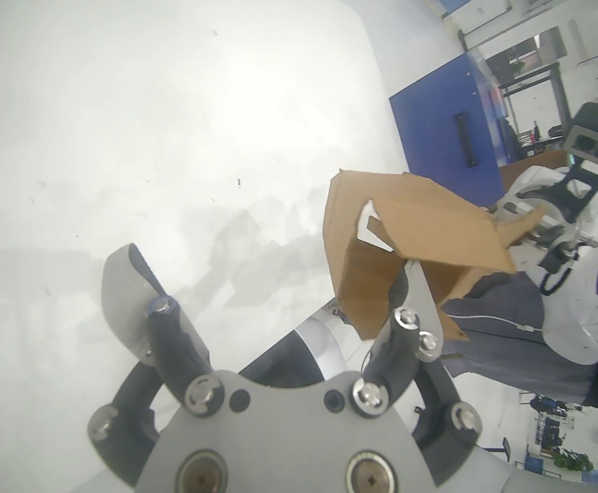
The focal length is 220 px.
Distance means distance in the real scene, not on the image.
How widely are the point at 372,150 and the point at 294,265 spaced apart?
1.141ft

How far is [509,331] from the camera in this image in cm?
54.0

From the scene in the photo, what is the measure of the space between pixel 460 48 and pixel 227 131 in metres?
6.69

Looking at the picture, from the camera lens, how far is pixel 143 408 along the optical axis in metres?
0.07

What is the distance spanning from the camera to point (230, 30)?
0.985 ft

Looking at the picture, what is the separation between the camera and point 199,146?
0.26 m

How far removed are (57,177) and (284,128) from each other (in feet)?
0.92

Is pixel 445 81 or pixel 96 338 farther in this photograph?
pixel 445 81

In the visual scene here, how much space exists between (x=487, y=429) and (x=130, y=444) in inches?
164.76

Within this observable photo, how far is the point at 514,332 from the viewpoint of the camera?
531 mm

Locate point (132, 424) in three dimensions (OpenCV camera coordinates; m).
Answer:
(-0.050, 0.056, 0.066)

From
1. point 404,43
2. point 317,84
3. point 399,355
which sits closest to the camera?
point 399,355

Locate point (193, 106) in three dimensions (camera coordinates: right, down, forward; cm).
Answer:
(-11.5, -16.5, 25.8)

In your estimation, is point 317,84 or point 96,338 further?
point 317,84

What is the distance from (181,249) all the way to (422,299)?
223 mm

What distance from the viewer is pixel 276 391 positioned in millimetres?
61

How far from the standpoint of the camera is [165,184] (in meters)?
0.23

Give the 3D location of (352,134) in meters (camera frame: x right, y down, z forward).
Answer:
(0.128, -0.230, 0.456)

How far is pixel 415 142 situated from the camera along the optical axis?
598 millimetres

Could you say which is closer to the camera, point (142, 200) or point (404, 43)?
point (142, 200)

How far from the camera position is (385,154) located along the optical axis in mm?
536

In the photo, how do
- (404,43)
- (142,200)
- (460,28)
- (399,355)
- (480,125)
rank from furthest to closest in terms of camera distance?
(460,28)
(404,43)
(480,125)
(142,200)
(399,355)

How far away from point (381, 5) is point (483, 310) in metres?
3.38
